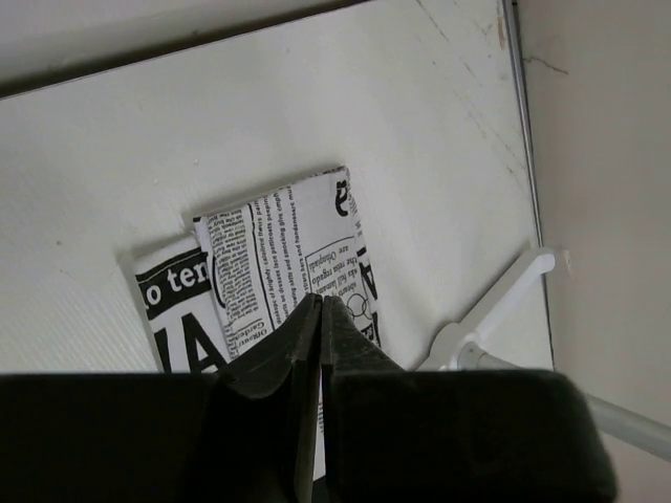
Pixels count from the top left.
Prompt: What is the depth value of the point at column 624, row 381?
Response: Roughly 56.7 cm.

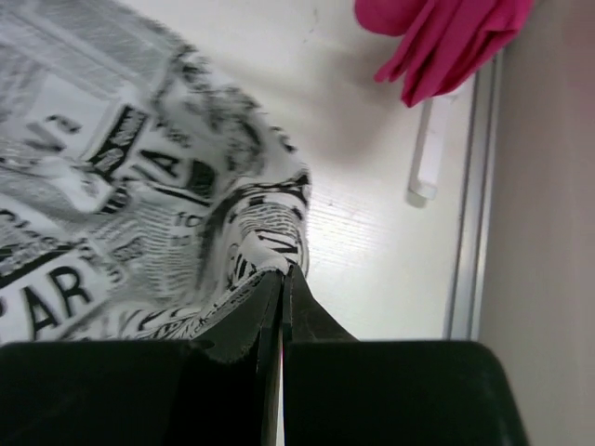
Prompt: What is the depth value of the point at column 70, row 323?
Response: Roughly 32.6 cm.

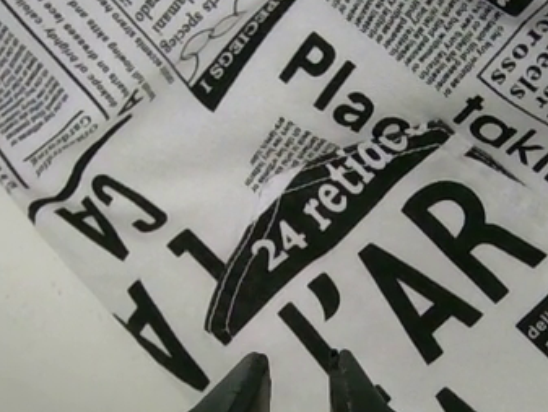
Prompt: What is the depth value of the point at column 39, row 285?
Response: Roughly 29.6 cm.

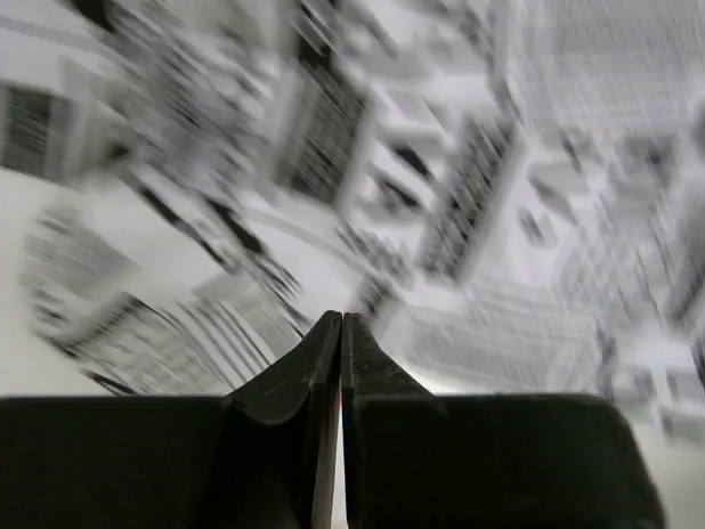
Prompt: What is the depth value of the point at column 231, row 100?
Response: Roughly 26.7 cm.

